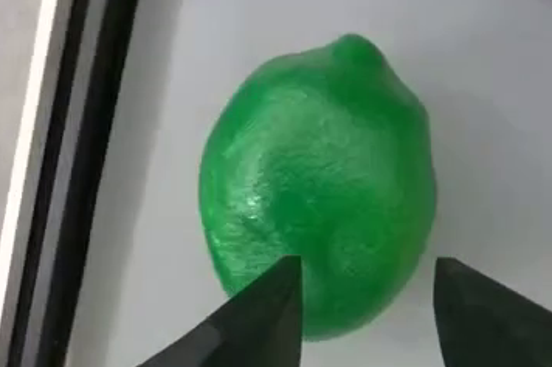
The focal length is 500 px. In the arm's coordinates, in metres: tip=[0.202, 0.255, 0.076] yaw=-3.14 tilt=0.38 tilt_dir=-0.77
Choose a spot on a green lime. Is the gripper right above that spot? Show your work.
Green lime: at (318, 186)
Spot straight below the gripper: (381, 263)
Offset right in the picture ≈ -0.014 m
Offset up in the picture ≈ 0.019 m
Picture right, in the arm's axes = (cos(yaw), sin(yaw)) = (cos(-3.14), sin(-3.14)) = (-1.000, -0.002)
Picture up, in the arm's axes = (-sin(yaw), cos(yaw)) = (0.002, -1.000)
Move = offset right · picture right + offset up · picture up = -0.014 · (-1.000, -0.002) + 0.019 · (0.002, -1.000) = (0.014, -0.019) m
New position = tip + move = (0.202, 0.255) + (0.014, -0.019) = (0.216, 0.236) m
Distance to move = √(0.014² + (-0.019)²) = 0.024 m
Lined up (within 0.02 m)? 0.024 ≥ 0.02, so no
